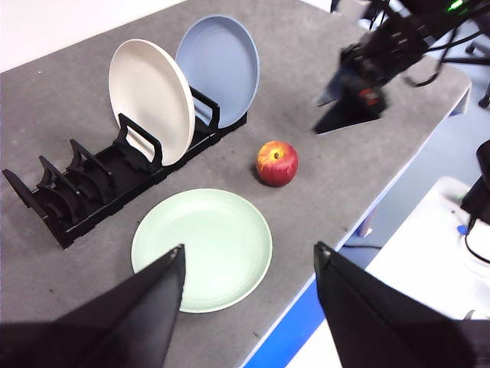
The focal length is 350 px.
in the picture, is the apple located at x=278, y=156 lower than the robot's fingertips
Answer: no
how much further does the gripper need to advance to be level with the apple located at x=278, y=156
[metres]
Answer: approximately 0.436 metres
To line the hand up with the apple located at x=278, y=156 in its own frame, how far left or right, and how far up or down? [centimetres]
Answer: right 4.5 centimetres, then down 8.5 centimetres
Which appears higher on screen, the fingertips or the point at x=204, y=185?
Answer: the point at x=204, y=185
